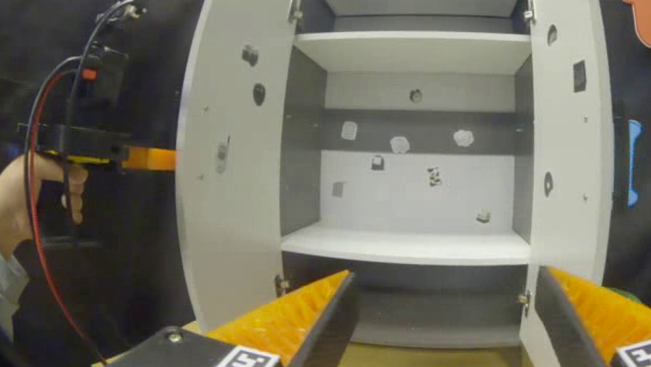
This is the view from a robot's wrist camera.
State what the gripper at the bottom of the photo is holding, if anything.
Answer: Nothing, its jaws are empty
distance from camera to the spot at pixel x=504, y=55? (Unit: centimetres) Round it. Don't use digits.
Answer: Sixty centimetres.
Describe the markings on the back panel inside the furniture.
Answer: It has scattered small grey, white and black patches that look like stickers.
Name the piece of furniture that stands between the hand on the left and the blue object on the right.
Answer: An open white cabinet
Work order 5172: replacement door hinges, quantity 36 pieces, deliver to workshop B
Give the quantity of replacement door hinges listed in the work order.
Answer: 36 pieces
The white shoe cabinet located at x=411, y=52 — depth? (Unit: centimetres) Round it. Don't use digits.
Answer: Sixty-six centimetres.
